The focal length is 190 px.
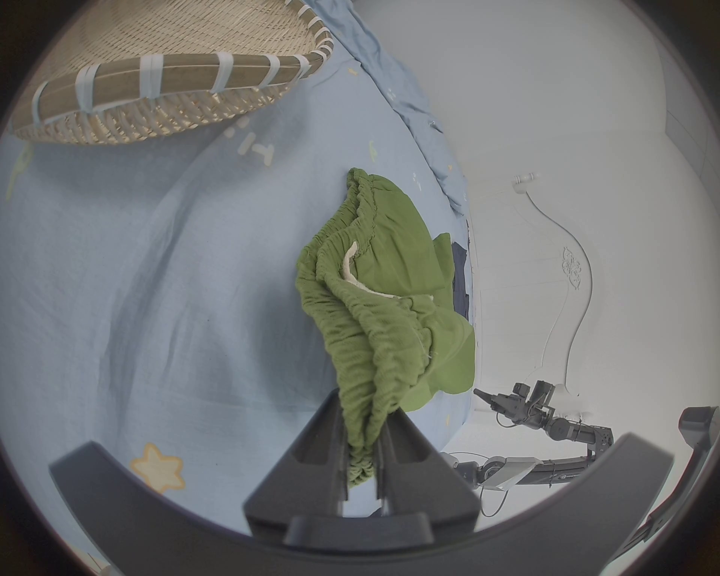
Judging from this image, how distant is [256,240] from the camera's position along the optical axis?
13.2 centimetres

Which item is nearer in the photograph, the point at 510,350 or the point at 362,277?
the point at 362,277

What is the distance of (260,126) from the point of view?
0.132m

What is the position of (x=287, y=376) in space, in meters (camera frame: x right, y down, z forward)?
(-0.057, 0.069, 0.140)

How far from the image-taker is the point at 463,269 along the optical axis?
28.77 inches

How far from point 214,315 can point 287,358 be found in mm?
64

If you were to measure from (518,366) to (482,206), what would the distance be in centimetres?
98.8

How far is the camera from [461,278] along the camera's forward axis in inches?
26.55

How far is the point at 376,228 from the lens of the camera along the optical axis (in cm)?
19.3

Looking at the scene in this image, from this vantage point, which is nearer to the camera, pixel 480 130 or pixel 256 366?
pixel 256 366

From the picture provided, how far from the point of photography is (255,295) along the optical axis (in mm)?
129

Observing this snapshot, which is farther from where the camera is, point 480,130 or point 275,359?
point 480,130

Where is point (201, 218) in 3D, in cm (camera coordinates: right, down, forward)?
(-10.2, -4.5, 10.0)

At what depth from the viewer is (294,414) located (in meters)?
0.137

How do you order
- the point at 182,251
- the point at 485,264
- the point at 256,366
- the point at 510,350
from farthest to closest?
1. the point at 485,264
2. the point at 510,350
3. the point at 256,366
4. the point at 182,251

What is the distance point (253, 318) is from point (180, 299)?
50mm

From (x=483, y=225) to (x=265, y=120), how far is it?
1.284 meters

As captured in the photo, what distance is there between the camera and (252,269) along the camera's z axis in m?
0.128

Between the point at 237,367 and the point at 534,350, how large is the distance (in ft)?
3.513

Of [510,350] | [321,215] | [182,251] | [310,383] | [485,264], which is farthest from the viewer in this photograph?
[485,264]

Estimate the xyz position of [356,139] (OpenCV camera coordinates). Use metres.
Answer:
(-0.004, -0.229, 0.255)

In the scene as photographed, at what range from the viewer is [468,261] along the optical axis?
955mm

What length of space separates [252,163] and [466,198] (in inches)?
39.21
